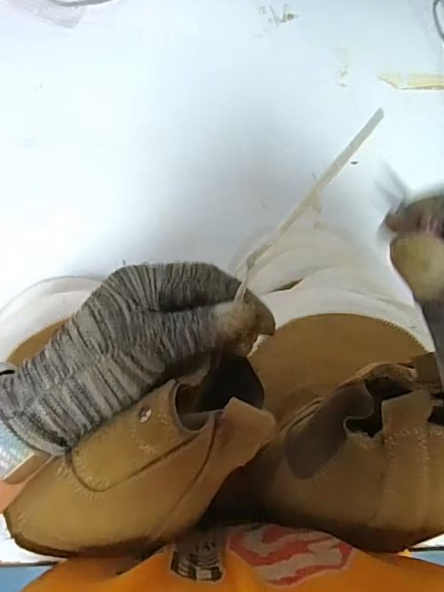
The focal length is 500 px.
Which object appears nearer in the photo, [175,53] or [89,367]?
[89,367]

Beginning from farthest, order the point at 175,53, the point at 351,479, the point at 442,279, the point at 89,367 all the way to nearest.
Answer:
1. the point at 175,53
2. the point at 351,479
3. the point at 89,367
4. the point at 442,279

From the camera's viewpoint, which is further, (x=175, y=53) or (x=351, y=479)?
(x=175, y=53)

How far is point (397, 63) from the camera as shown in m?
0.656

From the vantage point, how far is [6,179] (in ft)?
1.989

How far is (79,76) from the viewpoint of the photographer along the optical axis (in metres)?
0.622

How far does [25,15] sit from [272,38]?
315 millimetres

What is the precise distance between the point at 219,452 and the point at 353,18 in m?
0.614

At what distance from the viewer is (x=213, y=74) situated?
64.7 centimetres

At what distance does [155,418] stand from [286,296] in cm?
29.2

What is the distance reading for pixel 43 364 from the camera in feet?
0.850

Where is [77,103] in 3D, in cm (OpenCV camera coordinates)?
(-17.9, -23.6, 61.6)

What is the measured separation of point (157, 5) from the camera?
2.122 ft

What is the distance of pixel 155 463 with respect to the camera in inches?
9.90

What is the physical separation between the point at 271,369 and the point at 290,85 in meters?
0.417

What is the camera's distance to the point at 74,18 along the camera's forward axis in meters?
0.634

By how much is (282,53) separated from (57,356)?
0.556 m

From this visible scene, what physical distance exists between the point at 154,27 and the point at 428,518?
622 millimetres

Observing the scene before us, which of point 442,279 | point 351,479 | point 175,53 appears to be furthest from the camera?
point 175,53

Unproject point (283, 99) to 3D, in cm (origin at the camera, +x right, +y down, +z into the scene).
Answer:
(7.9, -25.3, 64.9)

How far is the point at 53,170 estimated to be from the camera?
608 mm

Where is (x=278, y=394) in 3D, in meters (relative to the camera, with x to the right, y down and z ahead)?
(0.043, 0.075, 0.381)
